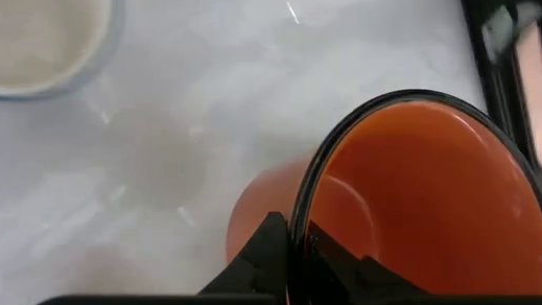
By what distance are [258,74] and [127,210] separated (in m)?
0.159

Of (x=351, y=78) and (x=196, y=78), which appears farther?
(x=351, y=78)

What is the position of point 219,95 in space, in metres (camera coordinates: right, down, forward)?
(-0.043, -0.048, 0.285)

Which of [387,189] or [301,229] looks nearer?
[301,229]

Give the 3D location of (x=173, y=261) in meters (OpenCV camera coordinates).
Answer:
(-0.082, 0.091, 0.275)

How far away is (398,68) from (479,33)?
0.156 metres

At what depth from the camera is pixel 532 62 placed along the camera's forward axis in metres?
0.563

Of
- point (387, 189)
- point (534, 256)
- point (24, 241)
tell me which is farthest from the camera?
point (24, 241)

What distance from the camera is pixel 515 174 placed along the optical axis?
131 mm

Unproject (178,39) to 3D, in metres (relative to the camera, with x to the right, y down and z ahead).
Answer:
(-0.072, -0.088, 0.262)

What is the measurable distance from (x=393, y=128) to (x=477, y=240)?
6.1 cm

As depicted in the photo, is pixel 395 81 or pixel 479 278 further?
pixel 395 81

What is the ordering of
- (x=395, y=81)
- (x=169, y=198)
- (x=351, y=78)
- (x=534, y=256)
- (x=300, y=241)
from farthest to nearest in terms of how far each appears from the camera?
(x=395, y=81) → (x=351, y=78) → (x=169, y=198) → (x=534, y=256) → (x=300, y=241)

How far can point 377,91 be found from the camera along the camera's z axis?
1.277 feet

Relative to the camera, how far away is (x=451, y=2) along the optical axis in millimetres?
449

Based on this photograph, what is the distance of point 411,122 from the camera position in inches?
5.17

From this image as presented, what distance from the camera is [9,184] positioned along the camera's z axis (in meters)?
0.209

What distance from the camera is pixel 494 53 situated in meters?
0.477

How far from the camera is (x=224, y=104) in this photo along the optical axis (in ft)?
0.944

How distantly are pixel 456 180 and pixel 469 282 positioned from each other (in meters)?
0.045

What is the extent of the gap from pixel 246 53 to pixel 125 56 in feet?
0.331

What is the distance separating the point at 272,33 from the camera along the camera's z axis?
30.8 cm

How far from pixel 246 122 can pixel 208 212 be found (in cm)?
8.6
